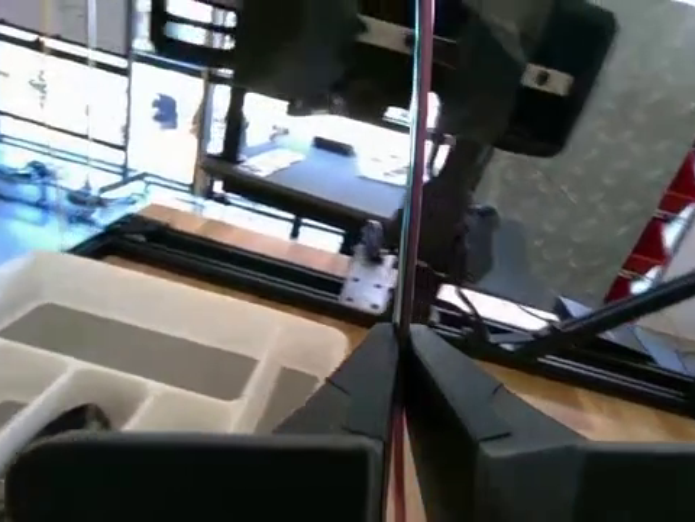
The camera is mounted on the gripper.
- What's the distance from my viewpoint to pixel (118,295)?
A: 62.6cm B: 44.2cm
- B: 44.2cm
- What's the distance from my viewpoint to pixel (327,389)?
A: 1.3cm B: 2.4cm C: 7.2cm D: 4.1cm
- C: 7.2cm
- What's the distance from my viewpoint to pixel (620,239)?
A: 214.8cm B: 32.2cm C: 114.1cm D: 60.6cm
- A: 214.8cm
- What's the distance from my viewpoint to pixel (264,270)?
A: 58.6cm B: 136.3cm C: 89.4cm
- A: 58.6cm
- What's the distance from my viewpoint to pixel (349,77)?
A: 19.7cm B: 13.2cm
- A: 19.7cm
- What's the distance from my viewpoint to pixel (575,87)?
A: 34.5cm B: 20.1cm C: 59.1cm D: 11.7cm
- B: 20.1cm
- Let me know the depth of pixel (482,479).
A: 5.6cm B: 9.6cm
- A: 5.6cm
